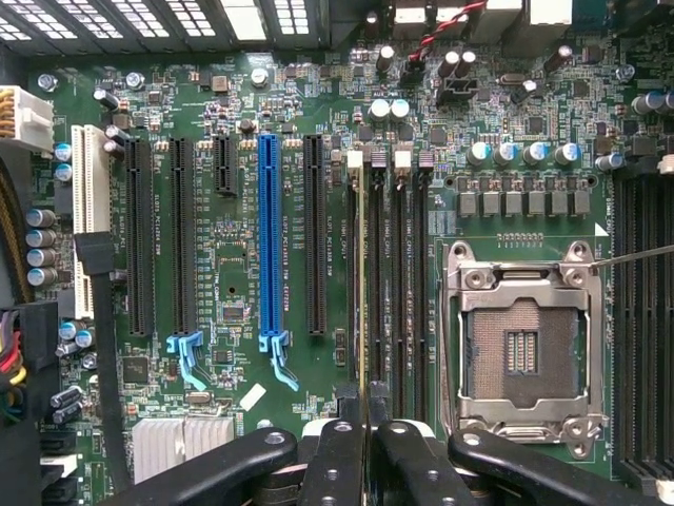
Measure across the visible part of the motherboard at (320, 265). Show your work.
Actual size ≈ 27.0 cm
Edge pixels: (32, 280), (612, 250)
Size in the image = sqrt((612 - 32)^2 + (280 - 250)^2) = 581 px
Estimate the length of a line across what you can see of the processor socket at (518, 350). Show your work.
Actual size ≈ 7.2 cm
Edge pixels: (448, 350), (601, 350)
Size in the image = 601 - 448 = 153 px
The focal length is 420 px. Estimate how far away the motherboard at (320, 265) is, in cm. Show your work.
Depth = focal length * actual size / size in the image = 420 * 27.0 / 581 = 19.5 cm
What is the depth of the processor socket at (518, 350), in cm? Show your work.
Depth = focal length * actual size / size in the image = 420 * 7.2 / 153 = 19.8 cm
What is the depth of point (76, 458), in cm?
19.7
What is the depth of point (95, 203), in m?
0.184
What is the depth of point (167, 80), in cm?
19.4
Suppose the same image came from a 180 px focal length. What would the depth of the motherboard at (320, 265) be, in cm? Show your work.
Depth = focal length * actual size / size in the image = 180 * 27.0 / 581 = 8.4 cm
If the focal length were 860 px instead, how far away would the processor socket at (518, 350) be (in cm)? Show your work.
Depth = focal length * actual size / size in the image = 860 * 7.2 / 153 = 40.5 cm
